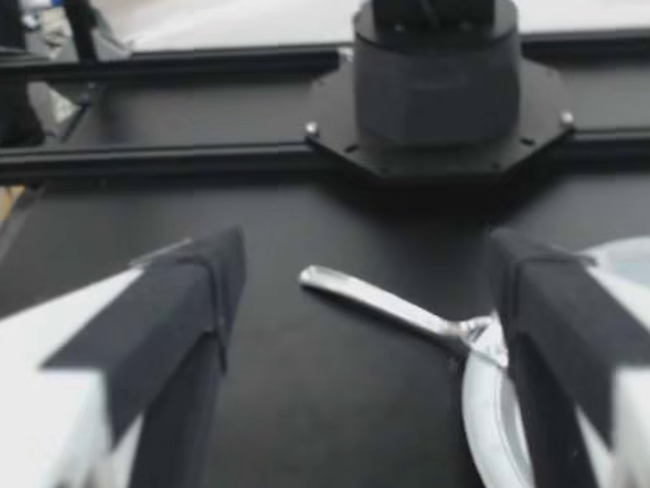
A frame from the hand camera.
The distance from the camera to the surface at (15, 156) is 25.8 inches.
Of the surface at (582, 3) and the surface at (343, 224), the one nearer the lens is the surface at (343, 224).
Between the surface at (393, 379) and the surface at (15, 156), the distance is 14.5 inches.
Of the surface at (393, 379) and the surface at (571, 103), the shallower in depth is the surface at (393, 379).
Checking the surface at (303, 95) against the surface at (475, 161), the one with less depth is the surface at (475, 161).
